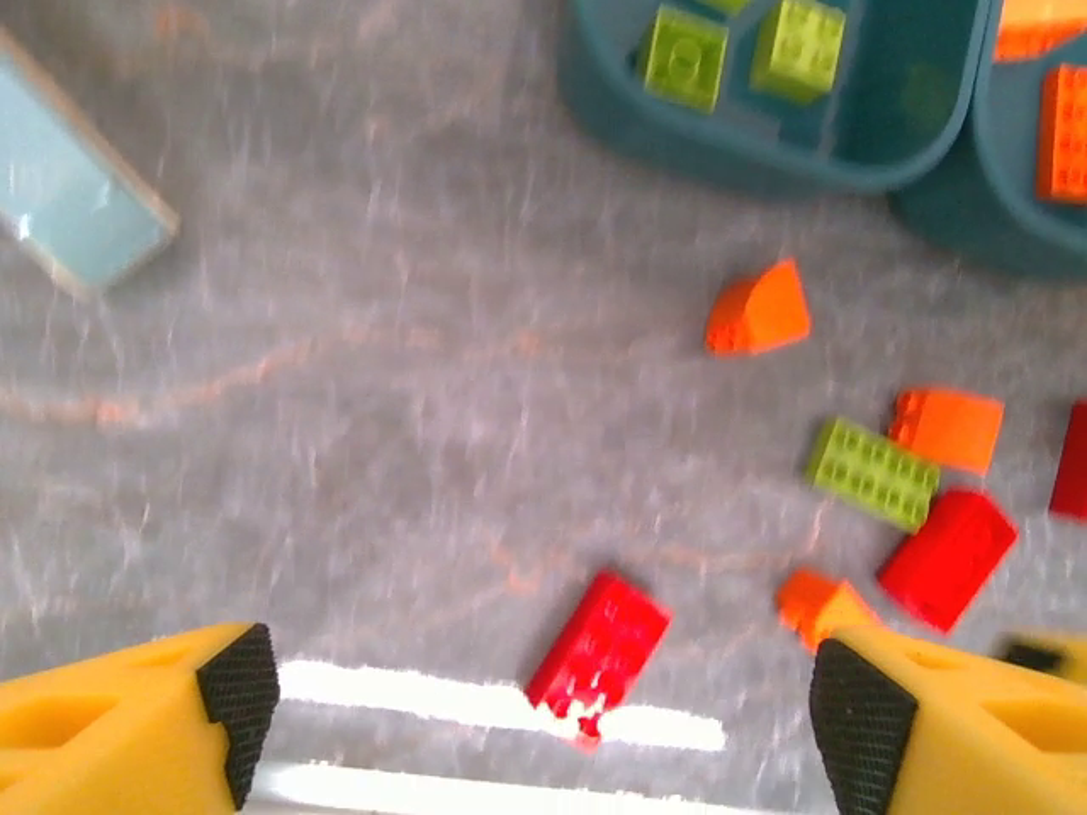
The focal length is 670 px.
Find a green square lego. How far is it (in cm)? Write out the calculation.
Position in the image: (681, 60)
Edges: (644, 45), (723, 71)
Size in the image = sqrt((723 - 644)^2 + (71 - 45)^2) = 83 px
Physical size ≈ 3.5 cm
Distance from the camera = focal length * physical size / size in the image = 670 * 3.5 / 83 = 28.3 cm
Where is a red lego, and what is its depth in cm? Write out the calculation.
Position in the image: (595, 663)
Edges: (560, 718), (639, 592)
Size in the image = sqrt((639 - 560)^2 + (718 - 592)^2) = 149 px
Physical size ≈ 5.9 cm
Distance from the camera = focal length * physical size / size in the image = 670 * 5.9 / 149 = 26.5 cm
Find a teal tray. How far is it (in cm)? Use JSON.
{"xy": [975, 204], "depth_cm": 27.5}
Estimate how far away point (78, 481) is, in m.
0.244
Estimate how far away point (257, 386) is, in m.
0.258
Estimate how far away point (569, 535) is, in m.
0.288
